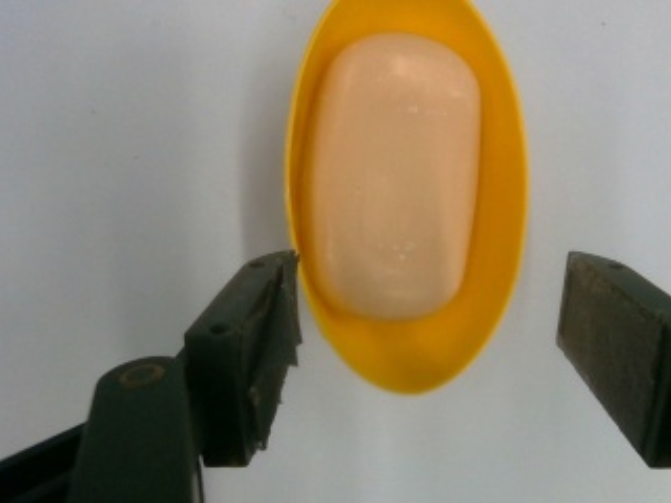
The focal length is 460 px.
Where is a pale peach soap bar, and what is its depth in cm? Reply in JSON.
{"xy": [395, 141], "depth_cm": 14.7}
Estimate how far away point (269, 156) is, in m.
0.179
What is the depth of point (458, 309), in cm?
16.5
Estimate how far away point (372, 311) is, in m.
0.152
